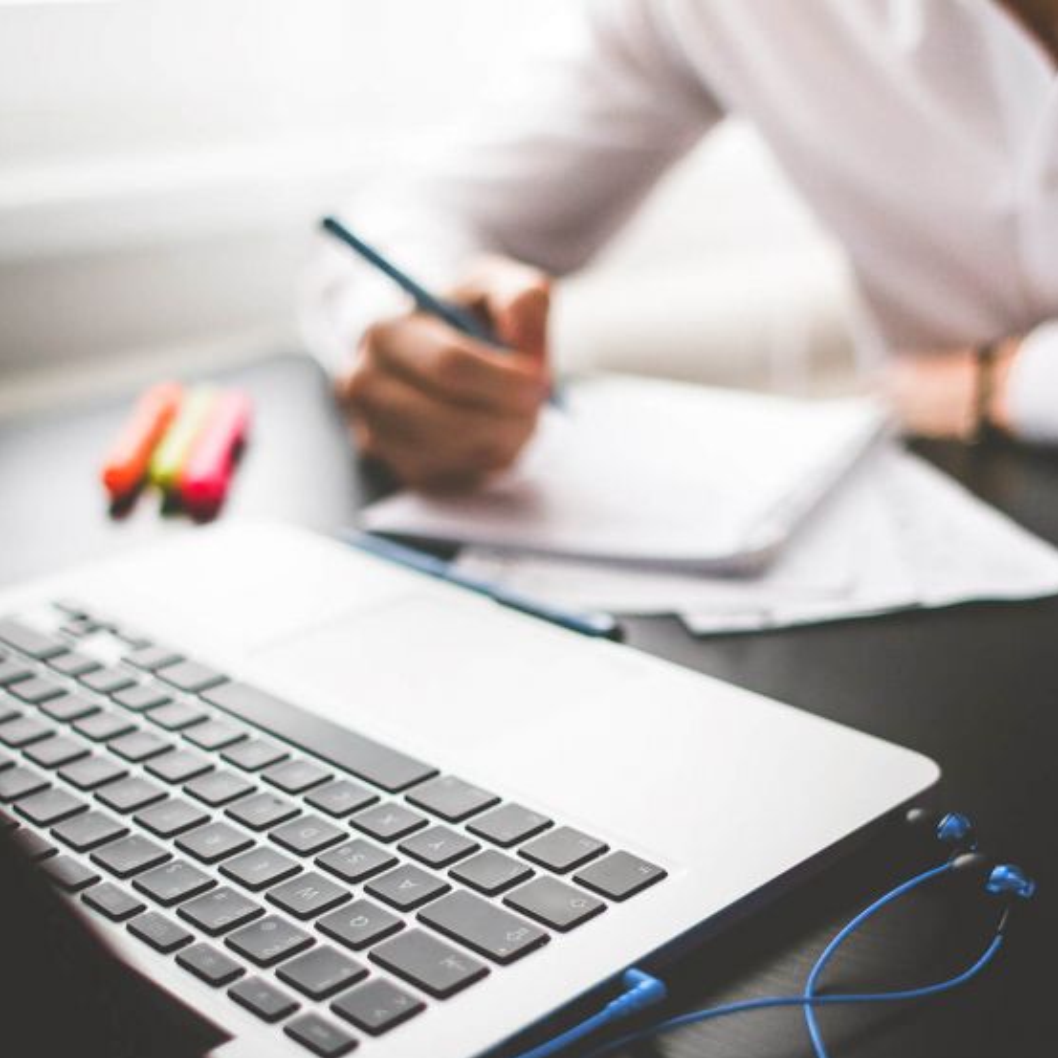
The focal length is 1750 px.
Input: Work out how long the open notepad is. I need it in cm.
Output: Somewhere around 19 centimeters.
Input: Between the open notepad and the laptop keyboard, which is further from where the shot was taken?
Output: Probably the open notepad.
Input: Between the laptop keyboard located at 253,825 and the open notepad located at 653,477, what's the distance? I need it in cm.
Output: Around 28 centimeters.
